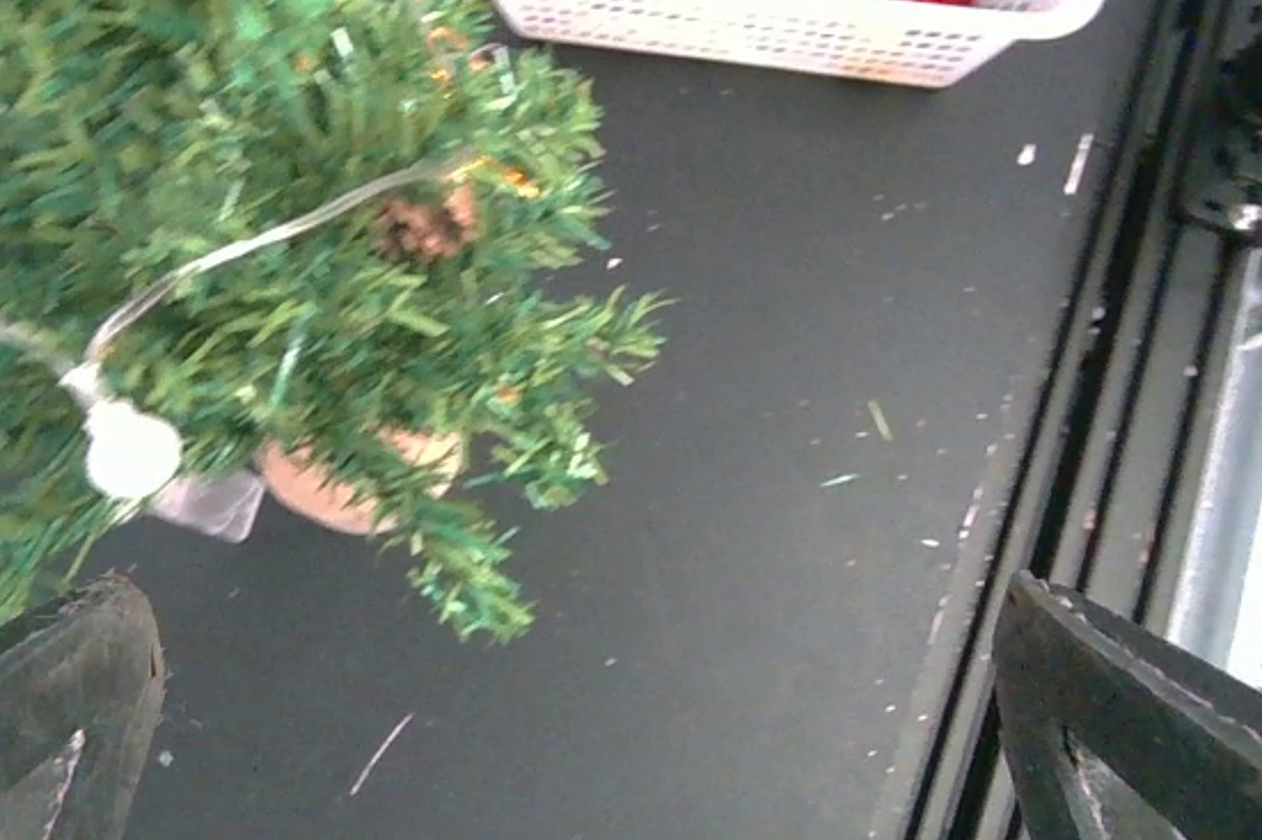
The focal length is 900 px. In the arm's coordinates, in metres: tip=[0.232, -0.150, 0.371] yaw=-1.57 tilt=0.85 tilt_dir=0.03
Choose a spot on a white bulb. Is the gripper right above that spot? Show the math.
White bulb: pixel (131, 461)
Going straight down, the gripper lands at: (603, 690)
Error right in the picture ≈ -0.088 m
Error up in the picture ≈ 0.035 m
Picture right, in the arm's axes = (cos(yaw), sin(yaw)) = (cos(-1.57), sin(-1.57)) = (0.001, -1.000)
Picture up, in the arm's axes = (-sin(yaw), cos(yaw)) = (1.000, 0.001)
Move = error right × picture right + error up × picture up = -0.088 × (0.001, -1.000) + 0.035 × (1.000, 0.001) = (0.035, 0.088) m
Goal = tip + move = (0.232, -0.150) + (0.035, 0.088) = (0.267, -0.062) m
Length of the move = √(0.035² + 0.088²) = 0.095 m
Lined up (within 0.02 m)? 0.095 ≥ 0.02, so no
